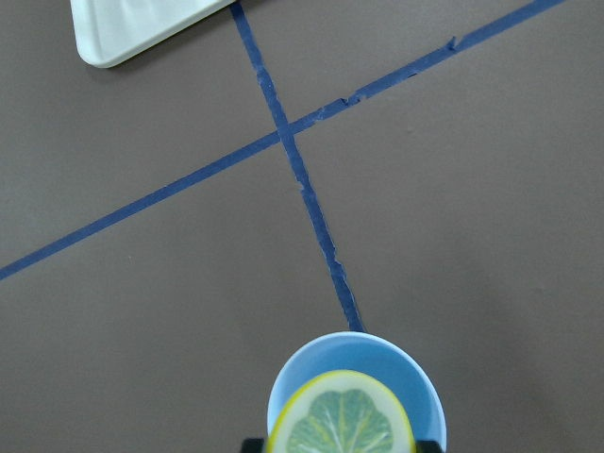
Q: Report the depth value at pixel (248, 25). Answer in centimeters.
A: 35.7 centimetres
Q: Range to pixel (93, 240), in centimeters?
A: 36.1 centimetres
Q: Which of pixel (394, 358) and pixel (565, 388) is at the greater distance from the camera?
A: pixel (565, 388)
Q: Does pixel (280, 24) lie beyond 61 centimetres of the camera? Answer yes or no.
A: no
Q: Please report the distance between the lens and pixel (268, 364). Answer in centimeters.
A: 29.3 centimetres
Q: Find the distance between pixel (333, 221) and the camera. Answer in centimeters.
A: 29.9 centimetres
